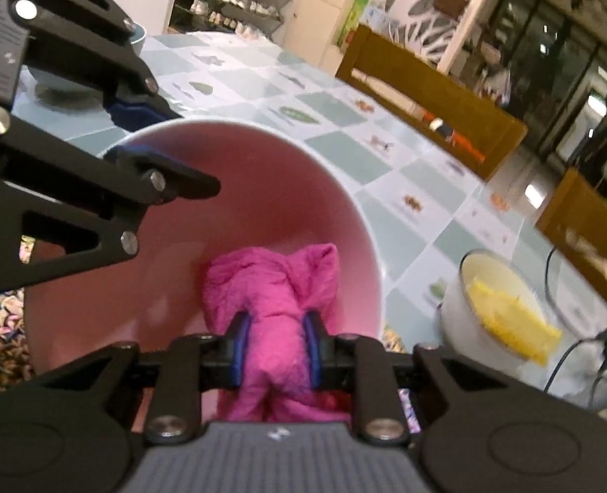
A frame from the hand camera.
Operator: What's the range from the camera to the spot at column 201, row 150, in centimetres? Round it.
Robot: About 15 centimetres.
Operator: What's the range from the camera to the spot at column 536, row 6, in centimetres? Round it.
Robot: About 325 centimetres.
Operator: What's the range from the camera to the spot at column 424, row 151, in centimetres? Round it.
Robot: About 60 centimetres.
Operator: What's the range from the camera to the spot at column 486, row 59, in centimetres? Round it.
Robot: About 300 centimetres.
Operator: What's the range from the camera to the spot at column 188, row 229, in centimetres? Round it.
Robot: About 17 centimetres.
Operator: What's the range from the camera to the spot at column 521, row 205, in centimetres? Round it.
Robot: About 294 centimetres.
